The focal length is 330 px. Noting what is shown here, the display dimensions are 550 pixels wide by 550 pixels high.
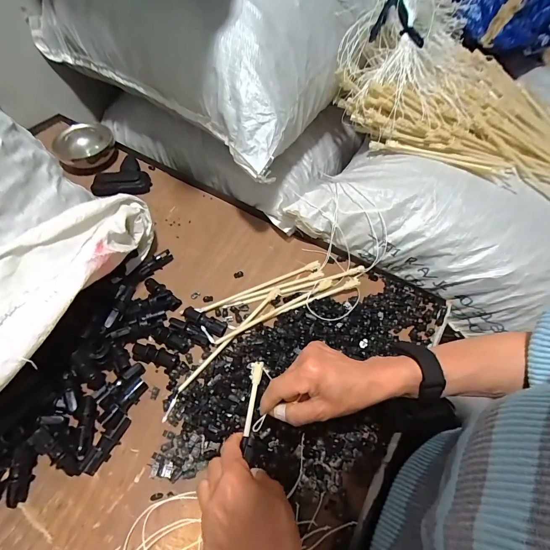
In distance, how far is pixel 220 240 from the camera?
0.596 m

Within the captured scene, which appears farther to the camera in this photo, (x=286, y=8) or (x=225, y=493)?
(x=286, y=8)

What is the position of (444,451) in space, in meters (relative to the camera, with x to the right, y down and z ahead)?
(0.194, 0.203, 0.379)

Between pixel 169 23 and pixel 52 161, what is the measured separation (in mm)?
243

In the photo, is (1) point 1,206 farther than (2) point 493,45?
No

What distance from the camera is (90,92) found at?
0.770m

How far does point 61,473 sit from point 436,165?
680 mm

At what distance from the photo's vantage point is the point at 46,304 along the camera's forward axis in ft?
1.153

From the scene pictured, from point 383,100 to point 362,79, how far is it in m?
0.068

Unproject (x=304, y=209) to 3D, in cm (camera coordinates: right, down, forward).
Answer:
(4.8, -10.8, 54.3)

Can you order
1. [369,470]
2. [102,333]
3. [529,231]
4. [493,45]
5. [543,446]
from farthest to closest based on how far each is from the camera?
[493,45] > [529,231] > [102,333] > [369,470] > [543,446]

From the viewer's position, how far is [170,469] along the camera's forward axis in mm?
386

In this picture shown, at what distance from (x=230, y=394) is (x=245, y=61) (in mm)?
432

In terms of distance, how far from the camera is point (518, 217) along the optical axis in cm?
52.6

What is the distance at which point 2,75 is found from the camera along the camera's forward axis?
2.174 feet

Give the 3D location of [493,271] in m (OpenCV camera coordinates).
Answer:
(0.343, -0.005, 0.519)

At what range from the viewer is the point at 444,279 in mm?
545

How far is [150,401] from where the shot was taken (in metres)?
0.434

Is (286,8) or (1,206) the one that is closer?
(1,206)

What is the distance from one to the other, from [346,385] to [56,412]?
0.365 metres

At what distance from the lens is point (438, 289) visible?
56.3 cm

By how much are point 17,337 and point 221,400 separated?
0.756 ft

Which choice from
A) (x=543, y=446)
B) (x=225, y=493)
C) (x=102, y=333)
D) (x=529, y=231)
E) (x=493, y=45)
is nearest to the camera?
(x=543, y=446)
